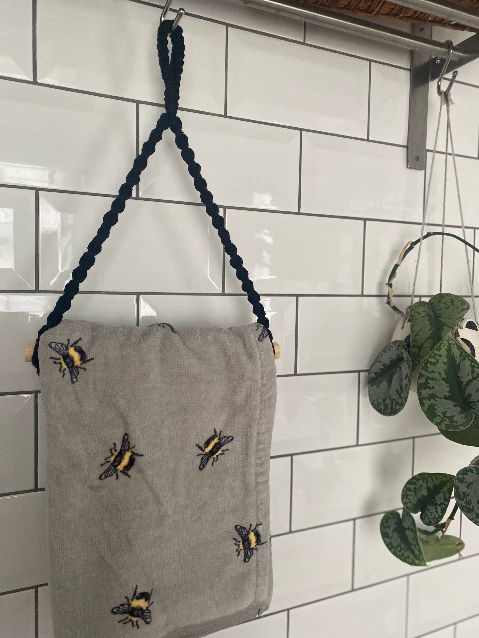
the silver s-hook at (444, 71) camera range: 64 cm
the heart-shaped leaf at (434, 323) distance from viewpoint: 62 cm
deeper of the wooden dowel rod at (32, 345) and the white subway tile at (129, 245): The white subway tile
3D dist the spot at (85, 155) to the silver s-hook at (444, 71): 41 cm
